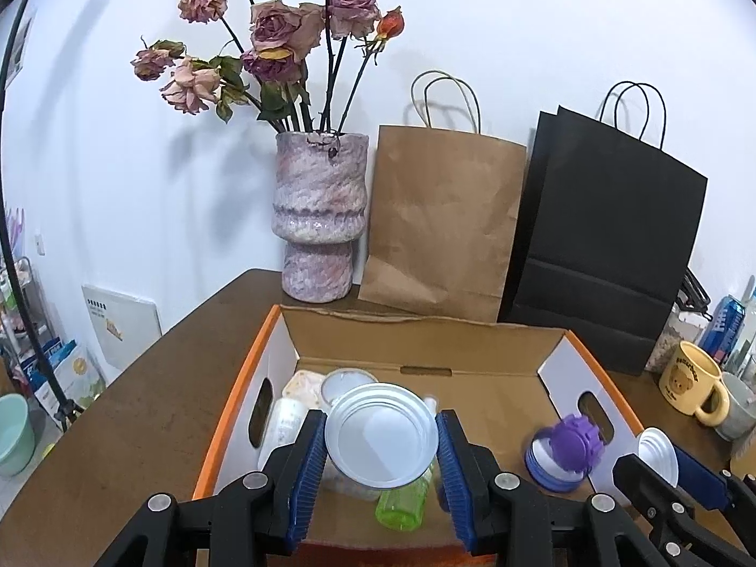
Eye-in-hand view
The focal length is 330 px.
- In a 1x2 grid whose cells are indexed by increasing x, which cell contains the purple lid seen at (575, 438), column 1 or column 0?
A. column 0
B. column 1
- B.
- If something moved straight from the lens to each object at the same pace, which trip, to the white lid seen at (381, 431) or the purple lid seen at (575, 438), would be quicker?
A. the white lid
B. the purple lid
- A.
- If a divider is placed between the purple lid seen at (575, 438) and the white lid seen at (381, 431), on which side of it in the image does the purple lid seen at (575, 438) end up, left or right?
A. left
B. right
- B.
